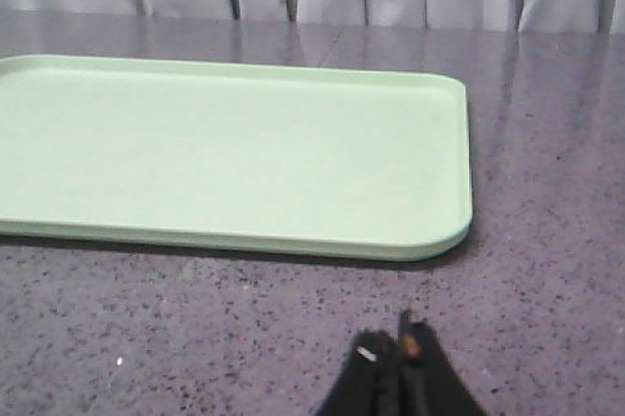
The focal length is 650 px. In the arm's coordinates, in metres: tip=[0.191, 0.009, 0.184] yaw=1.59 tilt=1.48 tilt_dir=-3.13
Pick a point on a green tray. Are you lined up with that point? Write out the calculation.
Green tray: at (291, 160)
Going straight down, the gripper lands: below the picture
Error right in the picture: about -0.061 m
Error up in the picture: about 0.274 m
Picture right, in the arm's axes = (cos(yaw), sin(yaw)) = (cos(1.59), sin(1.59)) = (-0.019, 1.000)
Picture up, in the arm's axes = (-sin(yaw), cos(yaw)) = (-1.000, -0.019)
Move = error right * picture right + error up * picture up = -0.061 * (-0.019, 1.000) + 0.274 * (-1.000, -0.019) = (-0.273, -0.066) m
Goal = tip + move = (0.191, 0.009) + (-0.273, -0.066) = (-0.082, -0.057) m
Length of the move = sqrt((-0.273)^2 + (-0.066)^2) = 0.281 m
Lined up (within 0.02 m)? 0.281 >= 0.02, so no
